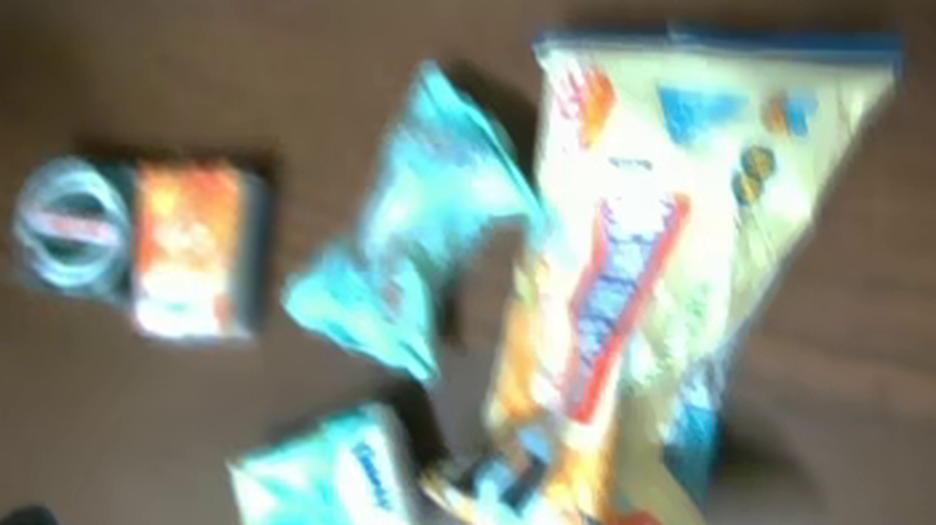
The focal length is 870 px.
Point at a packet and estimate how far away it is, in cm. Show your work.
Position in the image: (449, 190)
Endpoints: (350, 349), (488, 121)
Apparent span = sqrt((488 - 350)^2 + (349 - 121)^2) = 267 px
Physical span: about 10.8 cm
Distance = focal length * physical span / apparent span = 870 * 10.8 / 267 = 35.2 cm
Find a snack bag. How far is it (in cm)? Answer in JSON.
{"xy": [697, 129], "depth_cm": 28.7}
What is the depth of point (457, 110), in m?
0.36
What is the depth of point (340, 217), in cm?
39.3
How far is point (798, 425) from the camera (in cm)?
32.3
